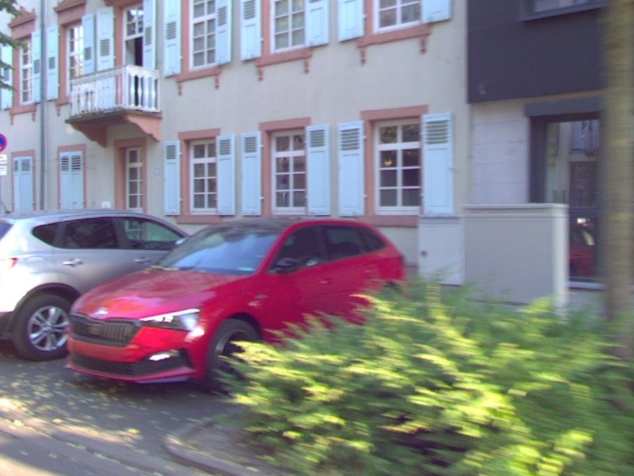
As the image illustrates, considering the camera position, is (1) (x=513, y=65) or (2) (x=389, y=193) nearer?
(1) (x=513, y=65)

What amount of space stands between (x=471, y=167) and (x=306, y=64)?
392cm

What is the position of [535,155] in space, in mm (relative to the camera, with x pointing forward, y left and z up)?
(10085, -3187, 1180)

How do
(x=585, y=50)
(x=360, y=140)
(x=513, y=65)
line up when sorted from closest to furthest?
(x=585, y=50) → (x=513, y=65) → (x=360, y=140)

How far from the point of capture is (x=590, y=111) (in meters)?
9.48

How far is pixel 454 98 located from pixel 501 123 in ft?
2.93

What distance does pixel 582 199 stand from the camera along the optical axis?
1312 centimetres

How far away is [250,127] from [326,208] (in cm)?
251

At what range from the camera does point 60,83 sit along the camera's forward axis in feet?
60.0

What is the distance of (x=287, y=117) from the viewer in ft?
43.2

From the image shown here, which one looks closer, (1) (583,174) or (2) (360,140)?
(2) (360,140)

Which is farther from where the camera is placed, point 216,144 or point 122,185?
point 122,185

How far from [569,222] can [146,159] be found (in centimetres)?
1085

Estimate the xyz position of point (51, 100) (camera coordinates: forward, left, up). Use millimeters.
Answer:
(18513, 7166, 3613)

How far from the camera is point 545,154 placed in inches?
398

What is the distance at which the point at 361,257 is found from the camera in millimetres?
7718

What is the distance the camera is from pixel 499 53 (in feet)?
33.6

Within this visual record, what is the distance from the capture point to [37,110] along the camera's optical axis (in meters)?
19.0

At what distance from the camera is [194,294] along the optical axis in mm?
5860

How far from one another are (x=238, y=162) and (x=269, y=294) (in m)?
8.10

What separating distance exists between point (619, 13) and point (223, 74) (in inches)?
434

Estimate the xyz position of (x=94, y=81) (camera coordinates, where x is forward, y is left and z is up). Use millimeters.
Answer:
(15771, 5127, 3494)

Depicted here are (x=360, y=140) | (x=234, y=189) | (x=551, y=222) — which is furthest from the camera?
(x=234, y=189)
